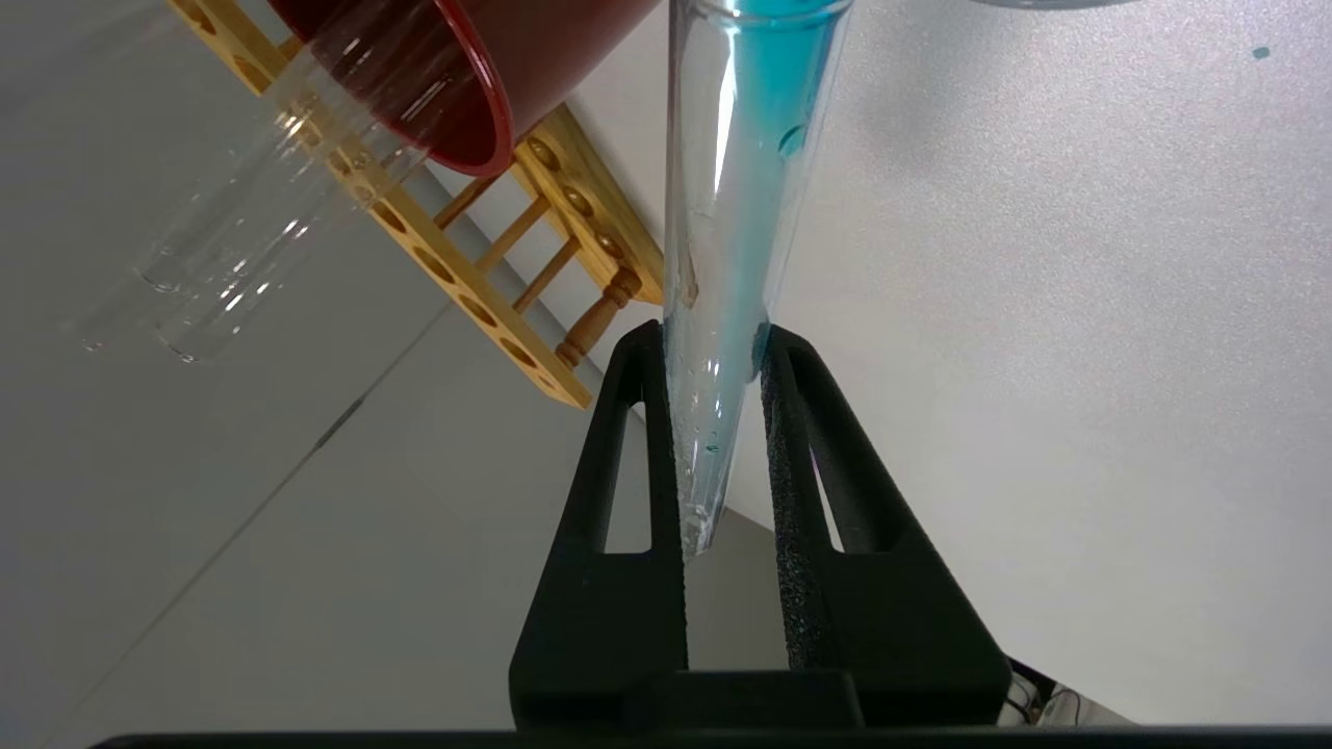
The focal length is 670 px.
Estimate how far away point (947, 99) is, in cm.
17.3
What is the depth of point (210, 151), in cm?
40.2
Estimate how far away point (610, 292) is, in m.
0.353
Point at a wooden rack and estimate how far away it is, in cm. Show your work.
Pixel: (580, 201)
Edge pixels: (446, 291), (594, 147)
Size in the image = √((594 - 446)² + (291 - 147)²) = 206 px
Physical size ≈ 9.3 cm
Distance from the camera = focal length × physical size / size in the image = 670 × 9.3 / 206 = 30.2 cm
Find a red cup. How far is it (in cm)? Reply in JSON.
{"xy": [511, 50], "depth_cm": 12.5}
